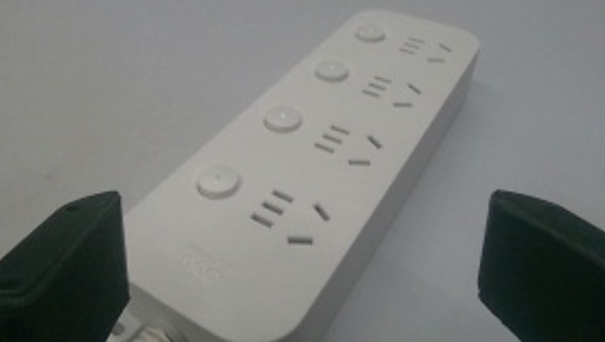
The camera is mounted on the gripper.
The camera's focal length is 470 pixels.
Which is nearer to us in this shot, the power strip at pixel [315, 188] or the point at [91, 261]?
The point at [91, 261].
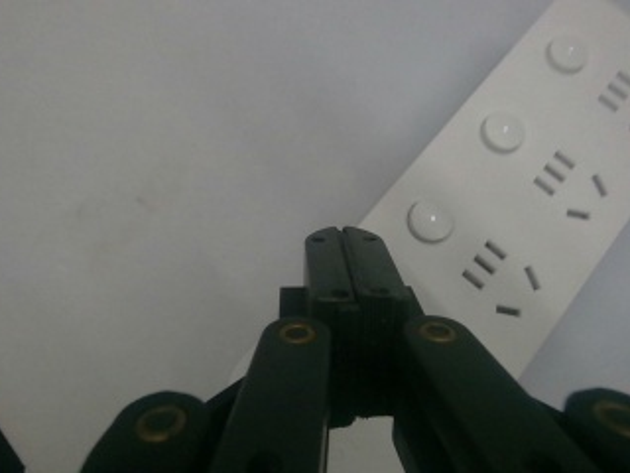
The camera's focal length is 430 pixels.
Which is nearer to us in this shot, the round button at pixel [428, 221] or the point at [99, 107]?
The round button at pixel [428, 221].
